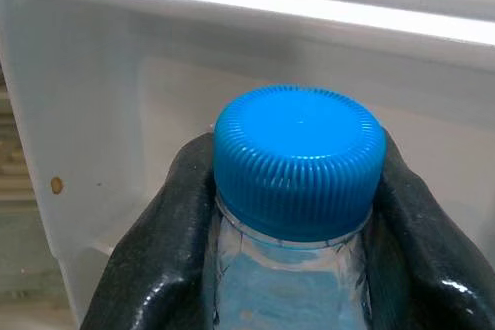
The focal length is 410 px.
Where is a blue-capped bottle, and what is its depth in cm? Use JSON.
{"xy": [299, 151], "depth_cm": 6.5}
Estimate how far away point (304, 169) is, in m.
0.063
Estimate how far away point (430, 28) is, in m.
0.143
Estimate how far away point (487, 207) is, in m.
0.206
